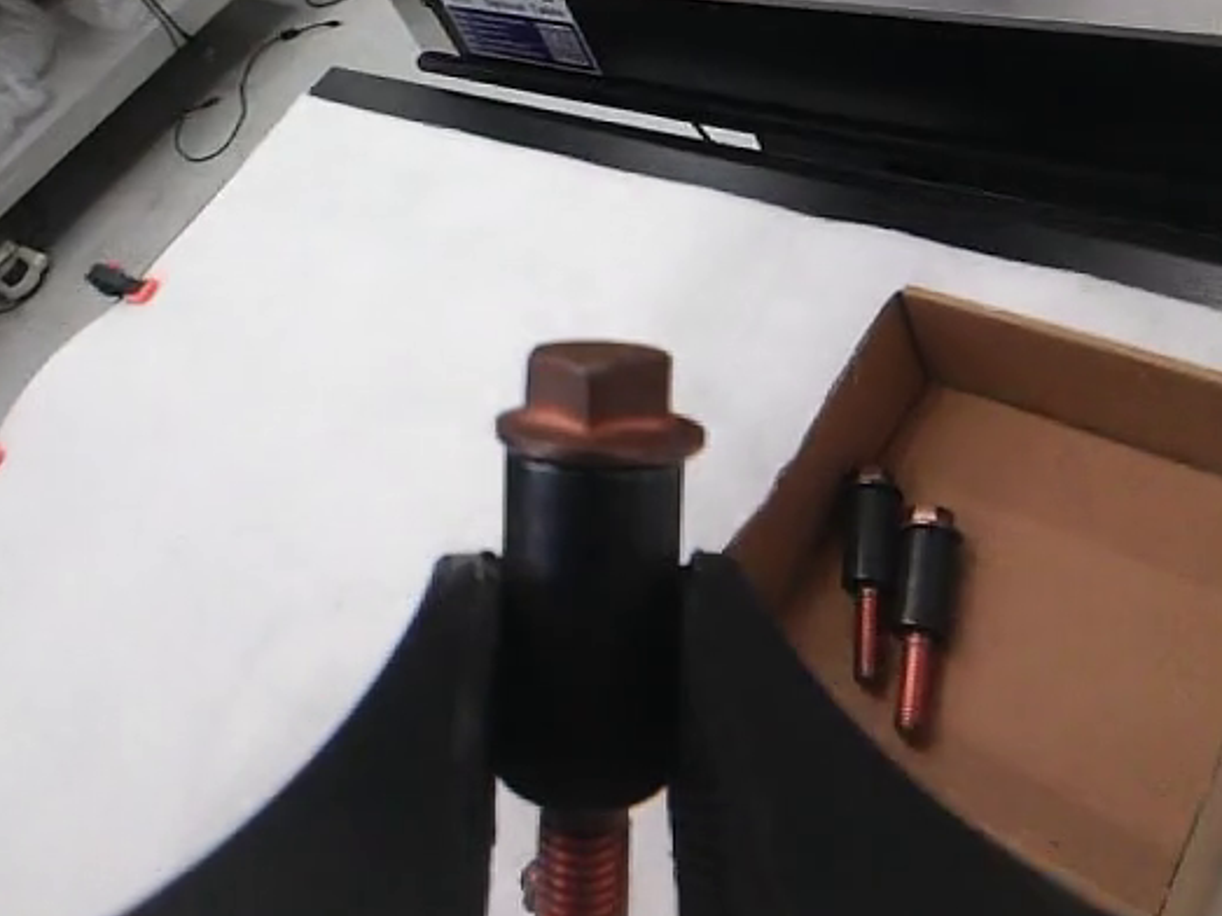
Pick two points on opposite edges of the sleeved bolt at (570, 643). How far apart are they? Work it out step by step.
Actual size: about 1.7 cm
Edges: (502, 642), (679, 645)
Size in pixels = sqrt((679 - 502)^2 + (645 - 642)^2) = 177 px
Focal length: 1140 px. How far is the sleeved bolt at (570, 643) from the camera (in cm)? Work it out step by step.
Depth = focal length * actual size / size in pixels = 1140 * 1.7 / 177 = 10.9 cm
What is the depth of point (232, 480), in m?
0.557
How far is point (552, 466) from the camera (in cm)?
10.8
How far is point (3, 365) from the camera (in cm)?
207.0
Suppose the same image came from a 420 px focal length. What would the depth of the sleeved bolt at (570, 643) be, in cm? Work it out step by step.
Depth = focal length * actual size / size in pixels = 420 * 1.7 / 177 = 4.0 cm
